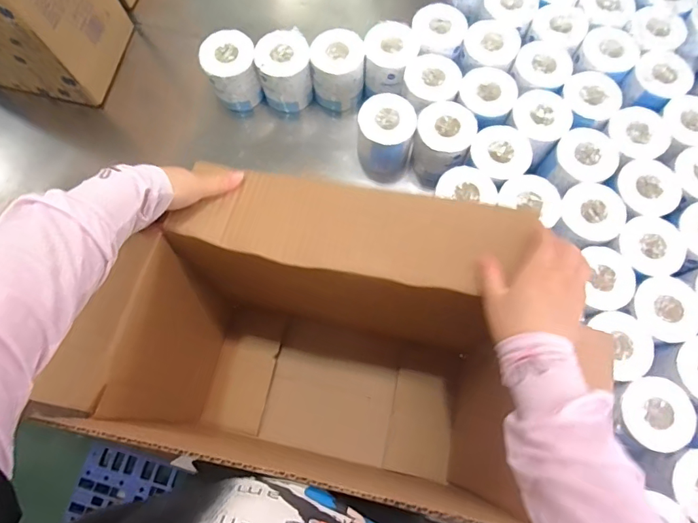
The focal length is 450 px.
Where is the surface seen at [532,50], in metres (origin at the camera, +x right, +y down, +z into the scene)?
(0.332, -0.382, 0.808)

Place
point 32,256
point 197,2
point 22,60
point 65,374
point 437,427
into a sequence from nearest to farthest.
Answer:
point 32,256 → point 65,374 → point 437,427 → point 22,60 → point 197,2

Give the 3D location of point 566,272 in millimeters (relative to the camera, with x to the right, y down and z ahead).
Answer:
(201, 10, 414)

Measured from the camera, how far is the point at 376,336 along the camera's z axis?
76.0cm

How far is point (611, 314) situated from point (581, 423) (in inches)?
15.44

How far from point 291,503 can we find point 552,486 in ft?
0.678

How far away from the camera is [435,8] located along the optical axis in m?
0.835

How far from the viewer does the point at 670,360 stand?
0.667 metres

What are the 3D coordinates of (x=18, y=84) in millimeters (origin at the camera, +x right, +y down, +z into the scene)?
(-669, -358, 908)

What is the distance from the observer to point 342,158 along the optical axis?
0.897 m

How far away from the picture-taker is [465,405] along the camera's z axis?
71.3cm

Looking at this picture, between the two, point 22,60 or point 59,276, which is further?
point 22,60

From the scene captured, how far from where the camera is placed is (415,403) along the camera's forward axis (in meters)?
0.720

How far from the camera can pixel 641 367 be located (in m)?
0.648

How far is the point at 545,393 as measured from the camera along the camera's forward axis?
365 mm

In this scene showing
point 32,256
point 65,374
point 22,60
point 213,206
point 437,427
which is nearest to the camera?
point 32,256

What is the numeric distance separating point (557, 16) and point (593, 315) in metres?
0.562

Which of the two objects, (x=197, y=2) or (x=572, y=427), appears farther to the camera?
(x=197, y=2)

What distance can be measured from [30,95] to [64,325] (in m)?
0.848

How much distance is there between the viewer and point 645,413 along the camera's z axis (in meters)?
0.627

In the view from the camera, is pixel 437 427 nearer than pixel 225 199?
No

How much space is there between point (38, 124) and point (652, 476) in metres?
1.285

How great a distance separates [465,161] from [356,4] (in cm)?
45.7
